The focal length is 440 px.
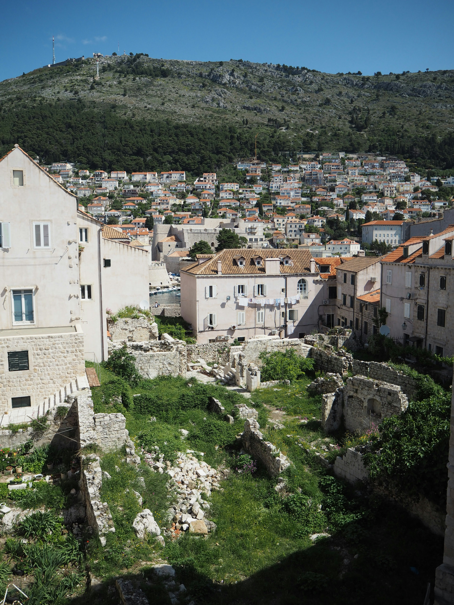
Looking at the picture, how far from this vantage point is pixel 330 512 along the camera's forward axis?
12711 millimetres

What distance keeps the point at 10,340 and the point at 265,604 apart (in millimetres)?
13356

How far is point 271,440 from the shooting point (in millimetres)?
16688

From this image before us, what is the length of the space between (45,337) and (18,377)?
1906 millimetres

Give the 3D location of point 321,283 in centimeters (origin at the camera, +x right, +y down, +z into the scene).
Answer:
(858, -177, 4031)

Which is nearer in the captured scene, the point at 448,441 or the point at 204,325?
the point at 448,441

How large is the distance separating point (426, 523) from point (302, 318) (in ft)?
94.5

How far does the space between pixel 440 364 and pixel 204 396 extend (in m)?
14.3

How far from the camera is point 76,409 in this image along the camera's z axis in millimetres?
15703

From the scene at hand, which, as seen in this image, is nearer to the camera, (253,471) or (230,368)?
(253,471)

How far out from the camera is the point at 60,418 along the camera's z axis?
1589 cm

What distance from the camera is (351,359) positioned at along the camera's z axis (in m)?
25.2

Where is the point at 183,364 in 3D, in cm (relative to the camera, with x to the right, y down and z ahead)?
(-255, 368, 2617)

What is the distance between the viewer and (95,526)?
10.4 meters

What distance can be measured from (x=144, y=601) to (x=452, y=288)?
24.8m

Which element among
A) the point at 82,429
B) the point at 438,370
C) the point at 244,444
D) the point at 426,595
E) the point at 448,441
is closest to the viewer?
the point at 426,595

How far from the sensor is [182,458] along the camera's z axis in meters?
15.1

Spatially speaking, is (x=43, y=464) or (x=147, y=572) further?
(x=43, y=464)

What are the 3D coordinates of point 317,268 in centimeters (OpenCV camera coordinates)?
(834, -317, 4094)

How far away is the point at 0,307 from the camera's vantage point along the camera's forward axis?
19938mm

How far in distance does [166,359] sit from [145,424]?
686 centimetres

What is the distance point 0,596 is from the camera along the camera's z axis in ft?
29.6

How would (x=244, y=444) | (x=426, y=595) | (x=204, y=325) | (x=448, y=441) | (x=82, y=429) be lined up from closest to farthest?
(x=426, y=595), (x=448, y=441), (x=82, y=429), (x=244, y=444), (x=204, y=325)
